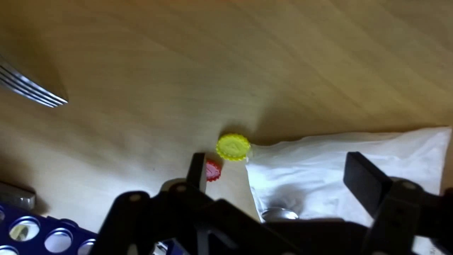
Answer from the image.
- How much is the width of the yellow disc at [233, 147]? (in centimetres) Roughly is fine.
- 3cm
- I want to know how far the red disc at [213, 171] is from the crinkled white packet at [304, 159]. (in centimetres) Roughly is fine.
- 9cm
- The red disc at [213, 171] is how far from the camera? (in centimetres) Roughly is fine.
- 28cm
